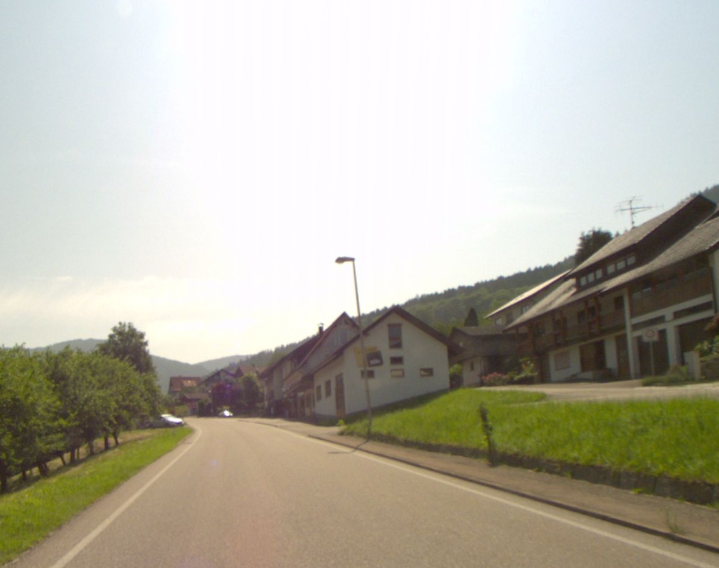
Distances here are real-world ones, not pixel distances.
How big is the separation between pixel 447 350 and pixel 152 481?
3890cm

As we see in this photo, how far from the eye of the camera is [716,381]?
98.3 feet

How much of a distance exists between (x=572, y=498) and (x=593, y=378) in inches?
1492

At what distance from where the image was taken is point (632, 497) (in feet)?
31.1

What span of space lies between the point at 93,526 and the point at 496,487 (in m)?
7.44

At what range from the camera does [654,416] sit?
12.3 metres

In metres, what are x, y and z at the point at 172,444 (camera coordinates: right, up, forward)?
(-8.75, -7.31, 24.95)

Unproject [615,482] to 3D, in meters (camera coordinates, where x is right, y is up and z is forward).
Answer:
(3.98, -3.25, 9.93)

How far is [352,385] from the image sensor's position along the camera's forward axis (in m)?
46.7

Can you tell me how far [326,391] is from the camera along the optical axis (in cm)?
5367

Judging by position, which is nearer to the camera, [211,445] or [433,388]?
[211,445]

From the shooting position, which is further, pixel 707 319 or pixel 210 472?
pixel 707 319

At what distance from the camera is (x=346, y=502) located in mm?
9613

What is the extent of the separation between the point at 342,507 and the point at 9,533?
5.22 metres

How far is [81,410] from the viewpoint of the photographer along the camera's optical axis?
2274 centimetres

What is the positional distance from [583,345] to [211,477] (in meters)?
40.8

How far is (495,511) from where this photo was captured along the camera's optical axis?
8965mm

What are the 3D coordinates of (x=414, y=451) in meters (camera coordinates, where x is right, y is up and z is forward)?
(1.72, -5.47, 19.04)

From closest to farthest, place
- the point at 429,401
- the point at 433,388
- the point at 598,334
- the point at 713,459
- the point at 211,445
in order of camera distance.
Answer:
the point at 713,459
the point at 211,445
the point at 429,401
the point at 598,334
the point at 433,388

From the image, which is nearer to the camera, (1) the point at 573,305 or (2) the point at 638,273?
(2) the point at 638,273

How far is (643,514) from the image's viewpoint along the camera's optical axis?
8.61 m

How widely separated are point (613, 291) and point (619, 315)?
2581 millimetres

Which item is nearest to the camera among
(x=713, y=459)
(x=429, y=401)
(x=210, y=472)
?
(x=713, y=459)
